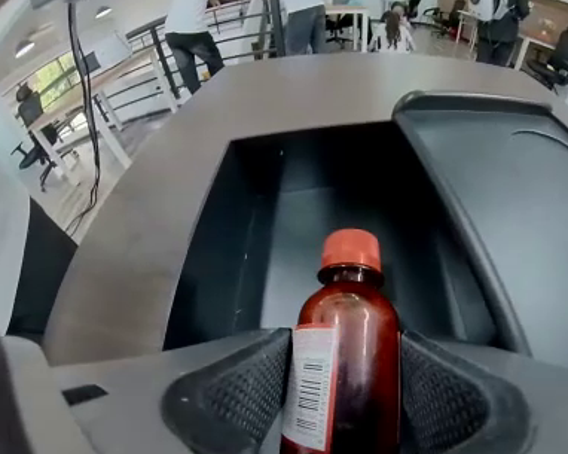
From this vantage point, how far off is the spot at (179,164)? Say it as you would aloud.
Twenty-eight centimetres.

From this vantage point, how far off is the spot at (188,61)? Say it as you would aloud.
One hundred sixty-nine centimetres.

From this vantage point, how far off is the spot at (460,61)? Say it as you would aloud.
Thirty-six centimetres.

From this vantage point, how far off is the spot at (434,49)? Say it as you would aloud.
Two hundred eighty-six centimetres.

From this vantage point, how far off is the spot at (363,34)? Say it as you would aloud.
Two hundred ten centimetres.

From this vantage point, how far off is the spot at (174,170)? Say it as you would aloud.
Twenty-seven centimetres.

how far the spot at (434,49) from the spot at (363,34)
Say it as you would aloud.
Two hundred fifteen centimetres.

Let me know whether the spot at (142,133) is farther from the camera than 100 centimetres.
Yes.

